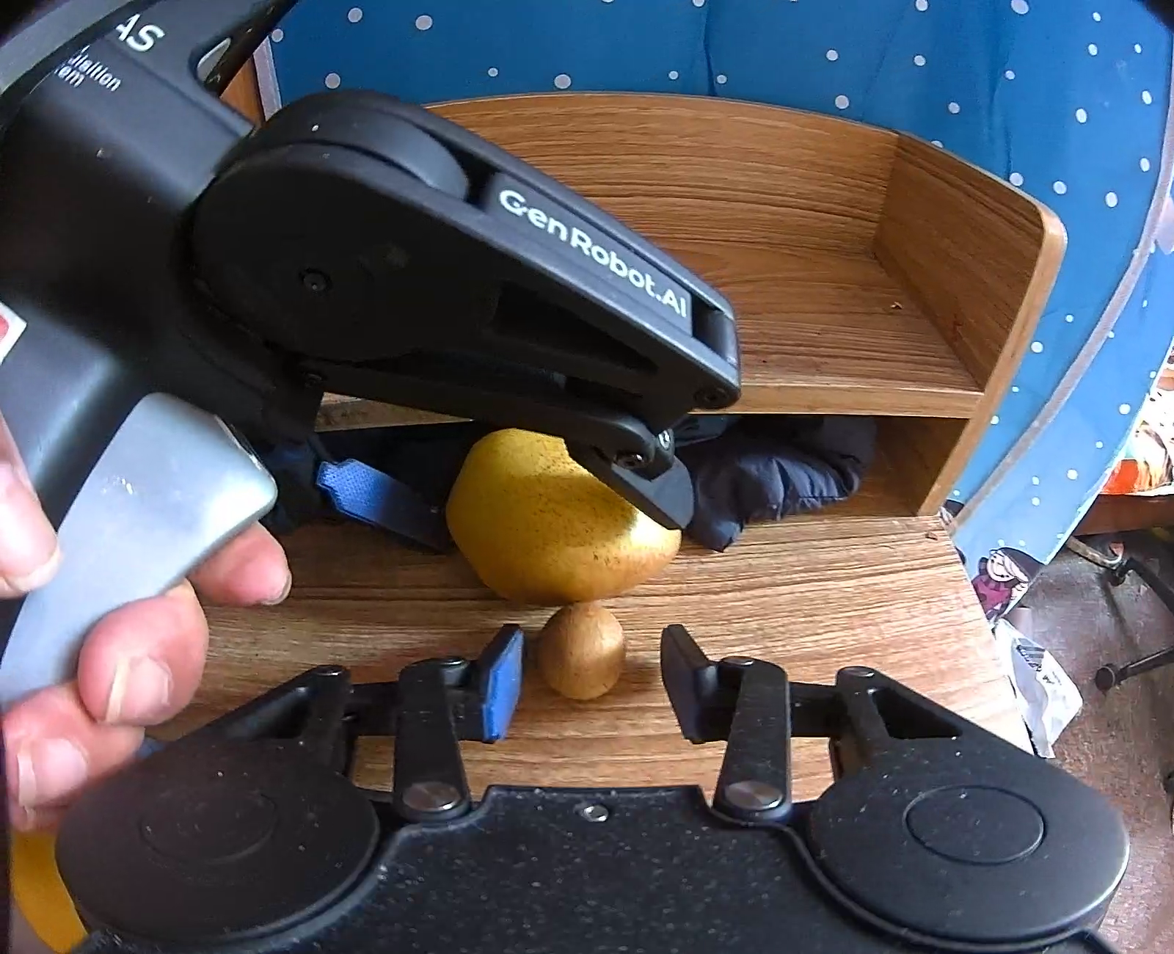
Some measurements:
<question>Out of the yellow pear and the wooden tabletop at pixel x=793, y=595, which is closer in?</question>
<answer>Pretty sure it's the yellow pear.</answer>
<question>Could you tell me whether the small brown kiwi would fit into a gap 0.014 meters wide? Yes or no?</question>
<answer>no</answer>
